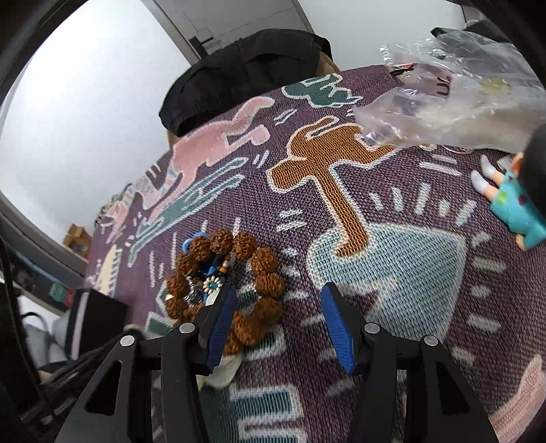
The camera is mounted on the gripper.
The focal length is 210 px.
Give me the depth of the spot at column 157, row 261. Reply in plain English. The spot at column 157, row 261 sits 9.0 inches from the camera.
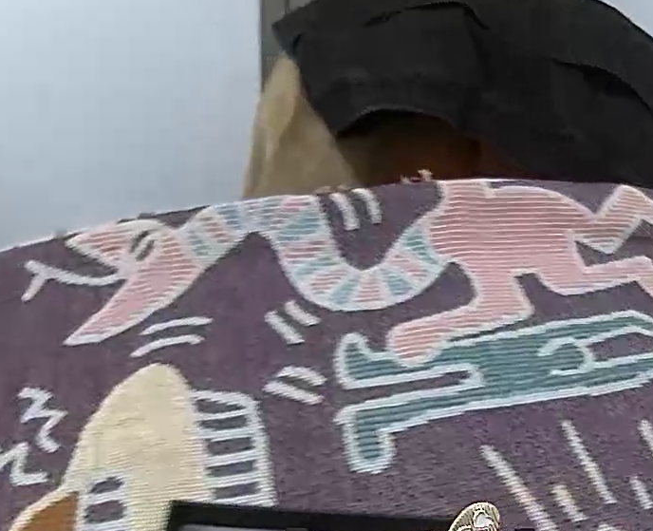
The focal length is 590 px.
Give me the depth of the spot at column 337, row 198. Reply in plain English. The spot at column 337, row 198 sits 16.1 inches from the camera.
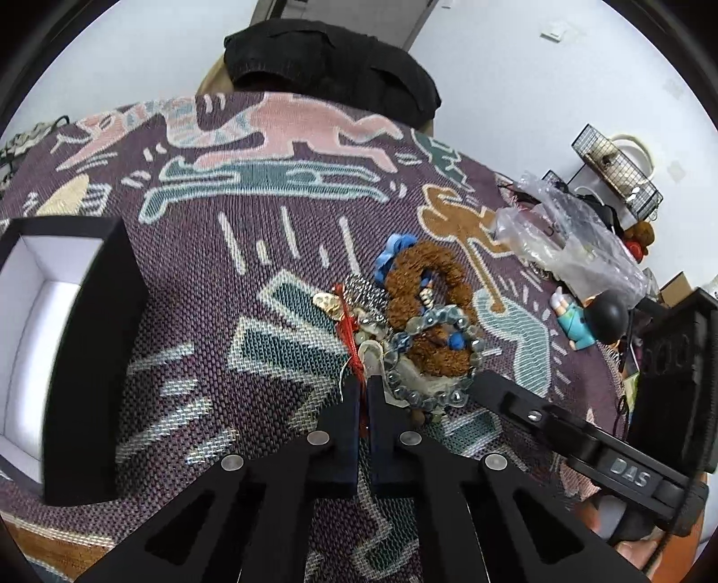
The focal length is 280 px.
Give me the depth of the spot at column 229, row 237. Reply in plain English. The spot at column 229, row 237 sits 6.5 inches from the camera.
